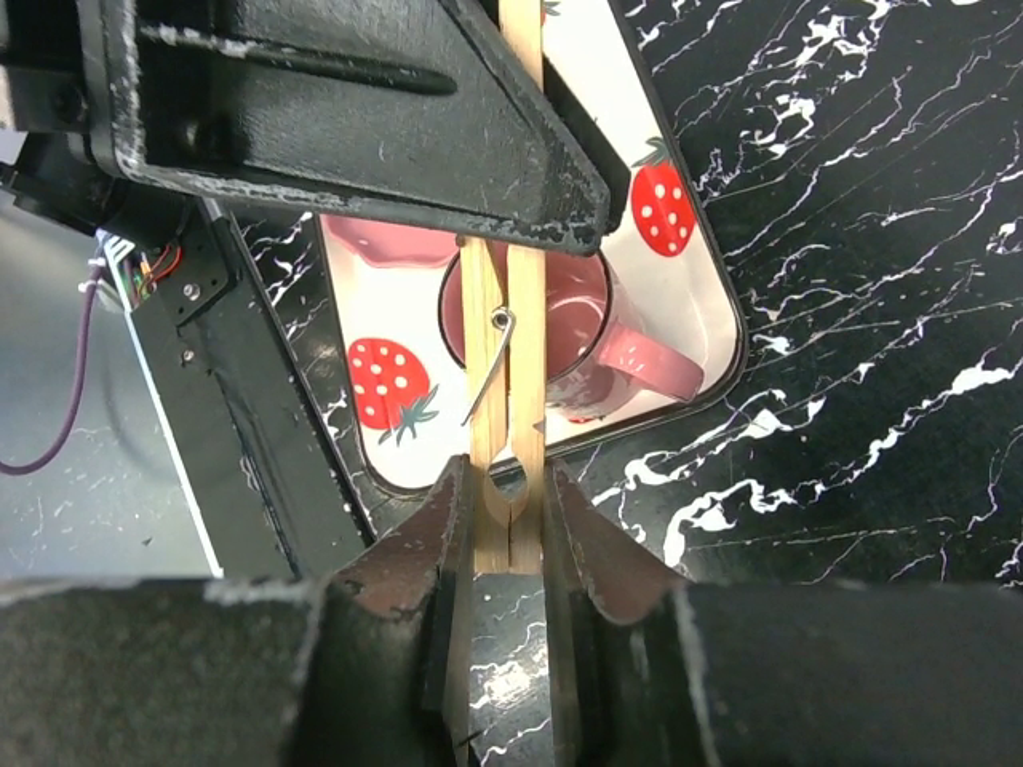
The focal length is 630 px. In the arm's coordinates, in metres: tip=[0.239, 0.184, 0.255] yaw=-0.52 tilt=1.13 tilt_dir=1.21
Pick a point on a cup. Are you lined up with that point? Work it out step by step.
Cup: at (601, 355)
Spot straight below the gripper: (650, 510)
Offset right in the image: about -0.002 m
Offset up in the image: about 0.064 m
Image right, in the arm's axes = (cos(yaw), sin(yaw)) = (cos(-0.52), sin(-0.52)) = (0.868, -0.497)
Image up, in the arm's axes = (-sin(yaw), cos(yaw)) = (0.497, 0.868)
Move = offset right * image right + offset up * image up = -0.002 * (0.868, -0.497) + 0.064 * (0.497, 0.868) = (0.030, 0.057) m
Target = tip + move = (0.239, 0.184) + (0.030, 0.057) = (0.269, 0.241) m
Distance to move = sqrt(0.030^2 + 0.057^2) = 0.064 m
Lined up (within 0.02 m)? 0.064 >= 0.02, so no
